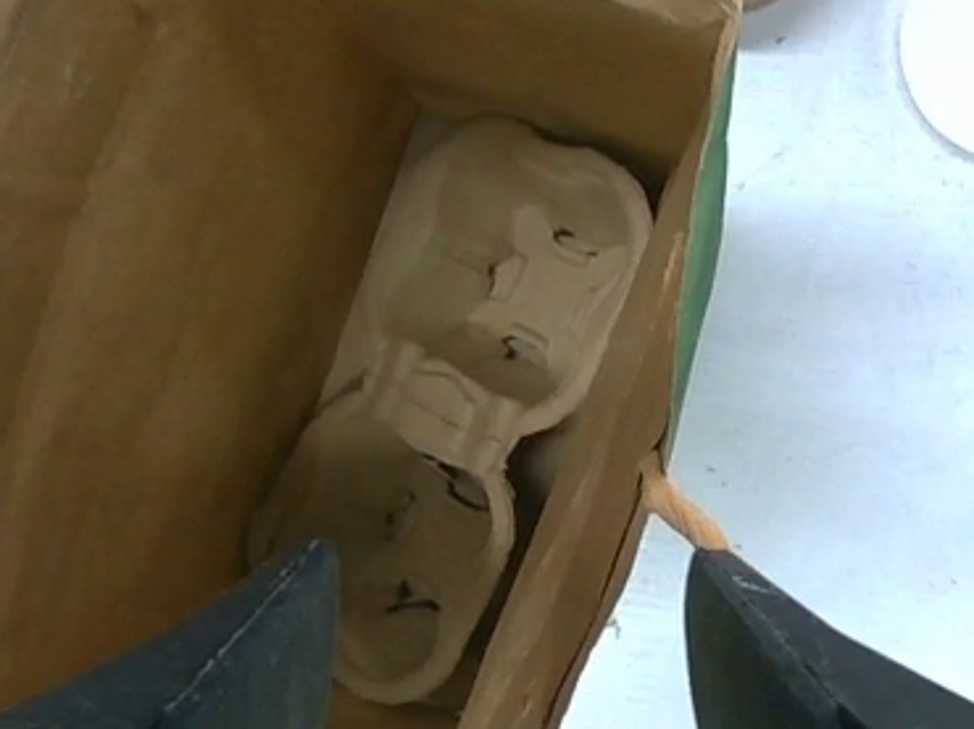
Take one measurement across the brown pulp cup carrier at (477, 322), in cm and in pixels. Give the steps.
Physical size ≈ 20.2 cm
Endpoints: (340, 652), (552, 142)
Size in the image = √((552 − 340)² + (652 − 142)²) = 552 px
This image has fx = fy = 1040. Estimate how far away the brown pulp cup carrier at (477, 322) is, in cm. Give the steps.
Distance = focal length × physical size ÷ size in the image = 1040 × 20.2 ÷ 552 = 38.1 cm
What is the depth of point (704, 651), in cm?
13.3
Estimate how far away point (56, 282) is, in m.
0.212
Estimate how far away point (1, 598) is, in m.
0.239
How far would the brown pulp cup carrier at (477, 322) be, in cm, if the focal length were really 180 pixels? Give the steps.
Distance = focal length × physical size ÷ size in the image = 180 × 20.2 ÷ 552 = 6.6 cm
